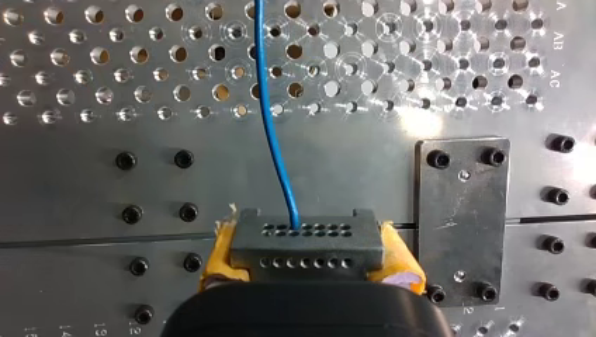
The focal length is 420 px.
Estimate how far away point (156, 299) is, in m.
0.248
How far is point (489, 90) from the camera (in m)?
0.233
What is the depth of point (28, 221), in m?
0.234
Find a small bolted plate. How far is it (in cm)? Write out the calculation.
Pixel: (460, 188)
Edges: (463, 139), (463, 305)
Span in pixels = 305 - 139 = 166 px
Real span: about 10.0 cm
Depth = focal length * real span / span in pixels = 420 * 10.0 / 166 = 25.3 cm
